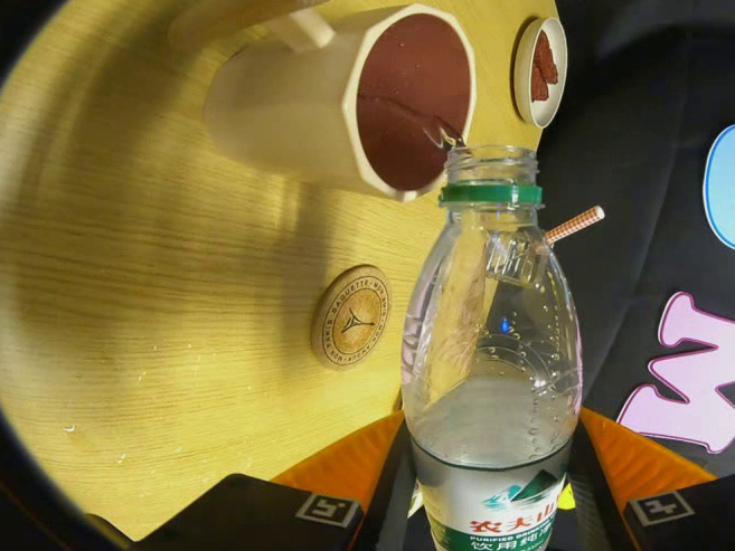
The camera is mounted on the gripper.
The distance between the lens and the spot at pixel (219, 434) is 209 mm.
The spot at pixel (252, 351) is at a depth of 227 mm.
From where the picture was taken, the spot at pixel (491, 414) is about 95 mm away.
